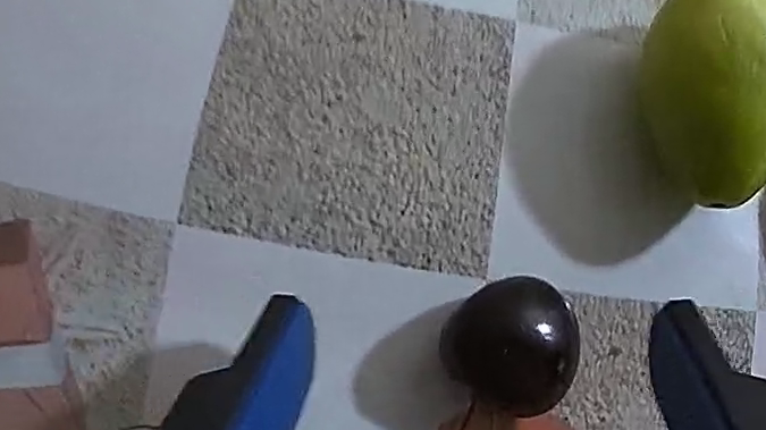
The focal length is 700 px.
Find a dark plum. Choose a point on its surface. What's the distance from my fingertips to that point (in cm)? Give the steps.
Where the fingertips would meet: pixel (473, 306), depth ≈ 13.1 cm
Dark plum: pixel (508, 344), depth ≈ 12.3 cm
Forward = object depth − fingertip depth = 12.3 − 13.1 = -0.8 cm
Right of the fingertips ≈ 0.6 cm
Down from the fingertips ≈ 0.5 cm
Total distance = √(forward² + right² + down²) = √((-0.8)² + 0.6² + 0.5²) = 1.1 cm
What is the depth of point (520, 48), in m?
0.163
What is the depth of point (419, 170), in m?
0.149
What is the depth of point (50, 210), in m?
0.130
